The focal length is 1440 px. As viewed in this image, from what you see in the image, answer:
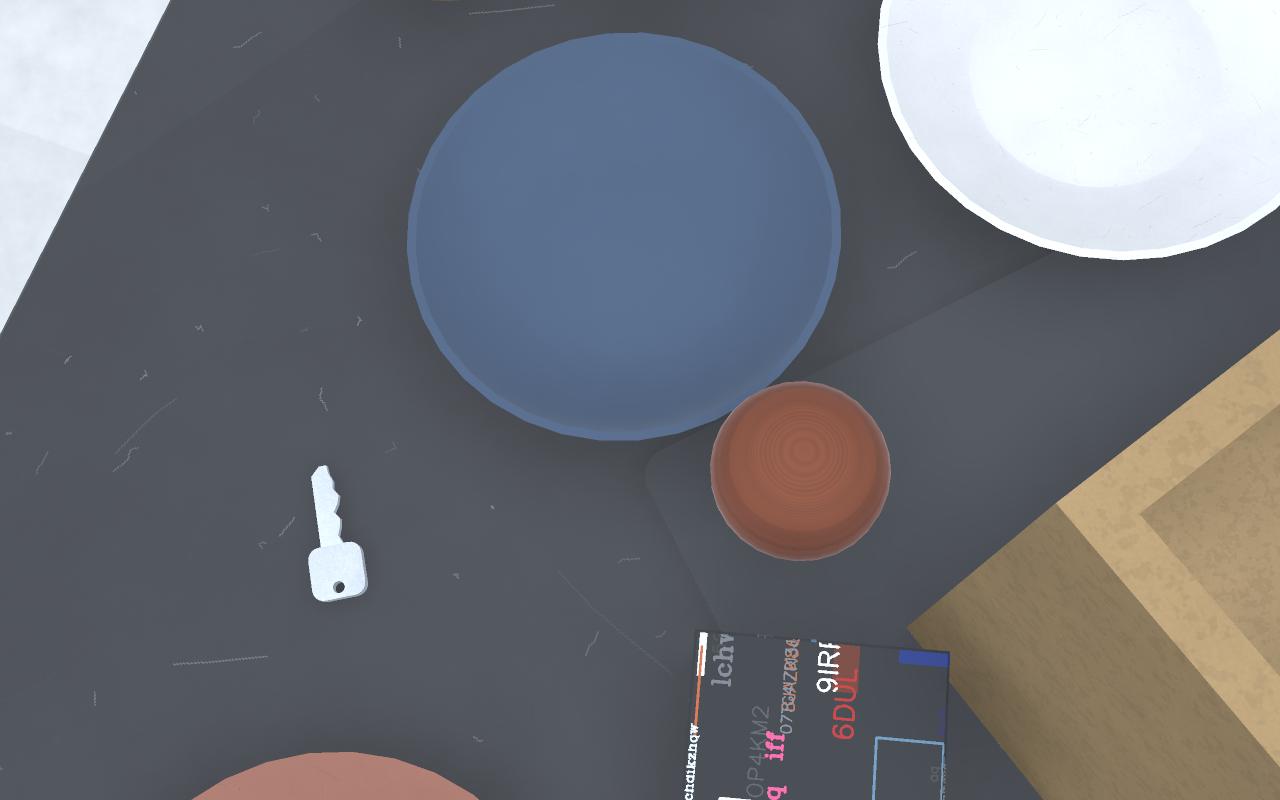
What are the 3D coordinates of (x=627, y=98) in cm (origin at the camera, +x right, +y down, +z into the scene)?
(-0.4, -10.7, 51.0)

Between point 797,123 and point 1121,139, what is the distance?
0.381 ft

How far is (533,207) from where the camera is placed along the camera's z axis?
1.676ft

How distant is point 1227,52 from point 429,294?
0.960 feet

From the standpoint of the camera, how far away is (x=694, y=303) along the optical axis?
49.8 cm

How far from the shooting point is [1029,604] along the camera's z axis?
316mm

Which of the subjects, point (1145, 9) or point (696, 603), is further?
point (1145, 9)

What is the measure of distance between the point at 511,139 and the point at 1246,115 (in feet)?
0.839

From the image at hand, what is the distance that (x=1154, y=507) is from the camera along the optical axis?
1.544ft

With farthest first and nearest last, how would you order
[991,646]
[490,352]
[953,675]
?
[490,352] > [953,675] > [991,646]

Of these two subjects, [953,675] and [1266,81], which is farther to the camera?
[1266,81]

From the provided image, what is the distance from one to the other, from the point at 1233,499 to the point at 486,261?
10.34 inches

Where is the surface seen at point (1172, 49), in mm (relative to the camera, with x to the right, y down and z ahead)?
(189, -124, 510)

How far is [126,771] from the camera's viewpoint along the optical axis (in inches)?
18.61

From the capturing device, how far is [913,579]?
1.549 feet

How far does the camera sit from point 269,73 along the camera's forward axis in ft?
1.755

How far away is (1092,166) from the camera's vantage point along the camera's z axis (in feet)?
1.643
